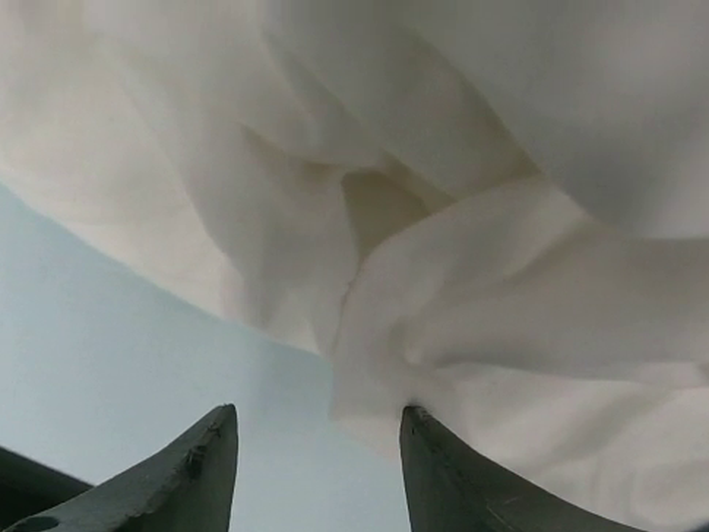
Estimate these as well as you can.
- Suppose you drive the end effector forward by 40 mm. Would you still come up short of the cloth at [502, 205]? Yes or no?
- no
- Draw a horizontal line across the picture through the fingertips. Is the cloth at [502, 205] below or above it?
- above
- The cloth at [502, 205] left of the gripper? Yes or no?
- no
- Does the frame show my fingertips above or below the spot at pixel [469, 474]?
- above
